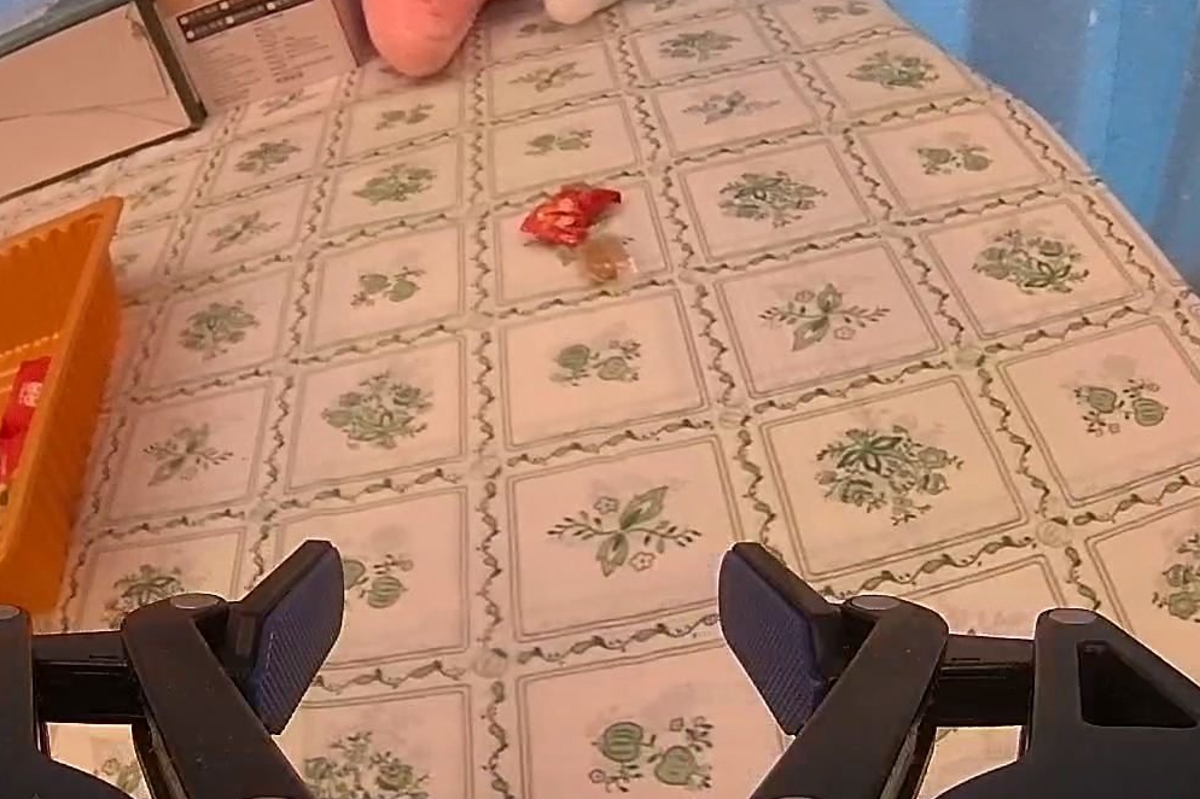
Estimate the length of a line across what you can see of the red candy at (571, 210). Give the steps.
Actual size: about 4.0 cm
Edge pixels: (542, 242), (593, 187)
Size in the image = sqrt((593 - 542)^2 + (242 - 187)^2) = 75 px
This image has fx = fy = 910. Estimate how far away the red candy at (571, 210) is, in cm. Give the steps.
Distance from the camera = focal length * actual size / size in the image = 910 * 4.0 / 75 = 48.5 cm
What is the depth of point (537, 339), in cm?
41.3
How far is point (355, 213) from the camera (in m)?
0.521
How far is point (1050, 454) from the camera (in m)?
0.298
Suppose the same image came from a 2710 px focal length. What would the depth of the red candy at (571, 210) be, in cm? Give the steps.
Distance from the camera = focal length * actual size / size in the image = 2710 * 4.0 / 75 = 144.5 cm
